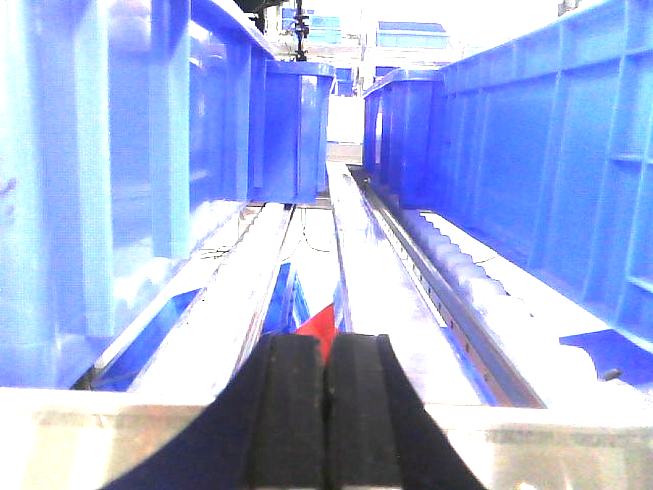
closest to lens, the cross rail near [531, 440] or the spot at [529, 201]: The cross rail near [531, 440]
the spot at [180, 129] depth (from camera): 27.9 centimetres
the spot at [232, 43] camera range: 44.7 centimetres
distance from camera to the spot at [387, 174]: 67.9 centimetres
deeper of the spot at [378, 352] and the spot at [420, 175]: The spot at [420, 175]
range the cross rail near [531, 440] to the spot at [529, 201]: 22.0 centimetres
